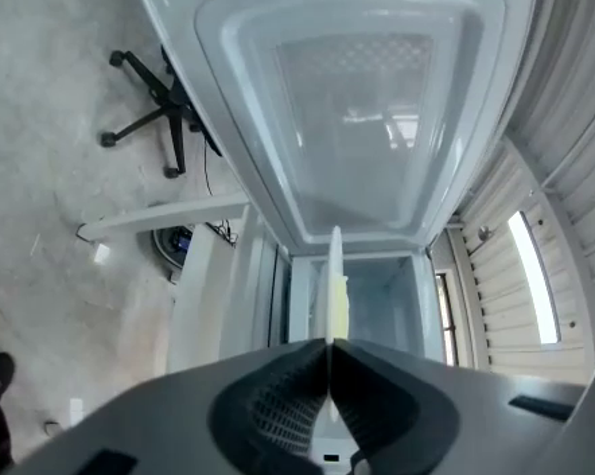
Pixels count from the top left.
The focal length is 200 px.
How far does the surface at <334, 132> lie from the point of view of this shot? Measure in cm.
17.3 cm
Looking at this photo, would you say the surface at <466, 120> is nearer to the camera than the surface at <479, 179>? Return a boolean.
True
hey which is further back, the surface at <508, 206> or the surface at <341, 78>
The surface at <508, 206>
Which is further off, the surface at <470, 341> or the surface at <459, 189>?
The surface at <470, 341>
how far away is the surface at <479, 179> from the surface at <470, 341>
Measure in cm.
208.7 cm
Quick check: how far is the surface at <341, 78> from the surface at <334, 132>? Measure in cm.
4.9 cm
